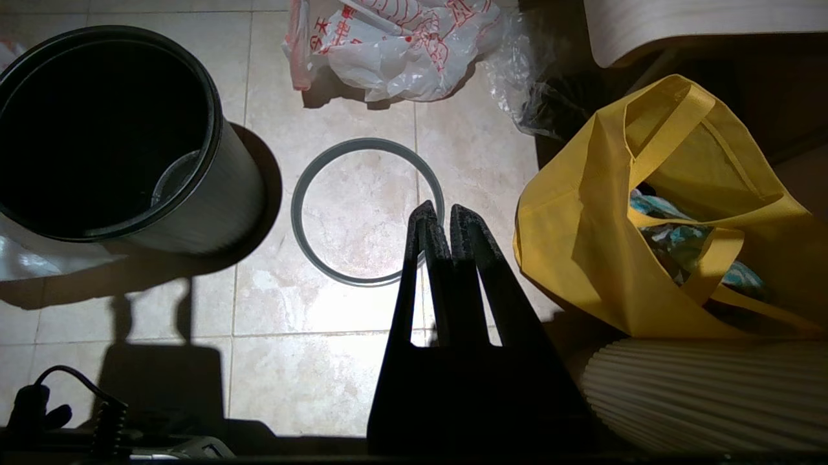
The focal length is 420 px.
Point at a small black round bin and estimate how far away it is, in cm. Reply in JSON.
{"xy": [127, 165], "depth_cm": 64.5}
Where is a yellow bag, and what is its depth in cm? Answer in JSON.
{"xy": [665, 137], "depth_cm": 41.0}
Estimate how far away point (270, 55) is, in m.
0.830
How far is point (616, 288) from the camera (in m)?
0.561
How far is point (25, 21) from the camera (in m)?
0.818
